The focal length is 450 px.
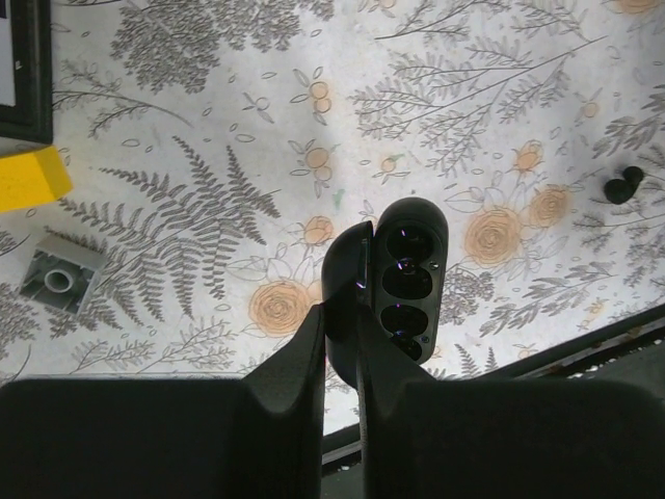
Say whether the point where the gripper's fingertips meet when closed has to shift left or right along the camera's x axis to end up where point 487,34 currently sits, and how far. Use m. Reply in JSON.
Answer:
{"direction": "right", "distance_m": 0.083}

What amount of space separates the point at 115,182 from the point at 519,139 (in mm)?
236

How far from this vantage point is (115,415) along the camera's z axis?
0.106 feet

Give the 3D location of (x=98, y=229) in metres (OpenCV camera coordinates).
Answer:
(-0.132, -0.011, 0.256)

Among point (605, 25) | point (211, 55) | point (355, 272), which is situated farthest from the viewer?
point (605, 25)

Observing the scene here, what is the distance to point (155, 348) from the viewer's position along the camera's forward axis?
0.288 m

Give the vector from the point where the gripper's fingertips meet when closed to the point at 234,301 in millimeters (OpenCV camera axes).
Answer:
(-66, 13, 134)

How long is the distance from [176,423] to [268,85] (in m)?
0.233

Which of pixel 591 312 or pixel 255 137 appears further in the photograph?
pixel 591 312

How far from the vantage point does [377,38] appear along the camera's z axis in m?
0.240

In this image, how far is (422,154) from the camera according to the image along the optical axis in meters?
0.266

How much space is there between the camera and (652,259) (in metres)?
0.318

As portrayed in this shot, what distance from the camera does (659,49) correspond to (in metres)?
0.262

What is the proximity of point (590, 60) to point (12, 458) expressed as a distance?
1.033 feet

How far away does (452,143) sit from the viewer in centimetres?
26.6

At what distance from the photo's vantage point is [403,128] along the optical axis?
0.849 feet

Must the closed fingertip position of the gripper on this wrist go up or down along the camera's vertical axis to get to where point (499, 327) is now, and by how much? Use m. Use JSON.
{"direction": "down", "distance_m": 0.037}

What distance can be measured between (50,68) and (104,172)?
5.5cm

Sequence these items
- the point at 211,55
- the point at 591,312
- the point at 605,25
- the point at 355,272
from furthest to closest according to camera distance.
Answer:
1. the point at 591,312
2. the point at 605,25
3. the point at 211,55
4. the point at 355,272

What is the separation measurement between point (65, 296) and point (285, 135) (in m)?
0.147

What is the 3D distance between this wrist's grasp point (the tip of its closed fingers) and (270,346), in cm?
16.3

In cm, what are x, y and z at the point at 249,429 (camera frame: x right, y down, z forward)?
(-0.6, 1.3, 3.2)

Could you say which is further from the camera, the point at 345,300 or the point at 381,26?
the point at 381,26

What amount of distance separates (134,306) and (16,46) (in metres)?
0.145

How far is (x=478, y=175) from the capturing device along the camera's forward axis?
275 millimetres

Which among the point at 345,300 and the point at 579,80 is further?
the point at 579,80

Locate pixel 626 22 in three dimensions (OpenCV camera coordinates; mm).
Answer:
(173, -133, 254)
